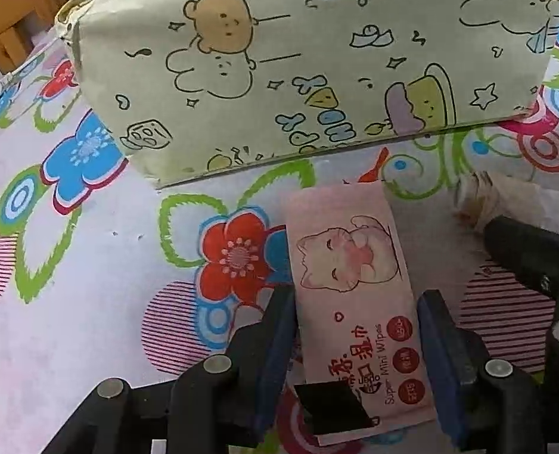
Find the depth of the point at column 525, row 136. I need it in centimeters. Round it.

~15 cm

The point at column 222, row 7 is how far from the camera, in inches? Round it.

~4 in

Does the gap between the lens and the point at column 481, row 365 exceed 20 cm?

no

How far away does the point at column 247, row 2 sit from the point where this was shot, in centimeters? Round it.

~9 cm

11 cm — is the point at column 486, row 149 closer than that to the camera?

no

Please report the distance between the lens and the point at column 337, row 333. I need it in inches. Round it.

~4 in

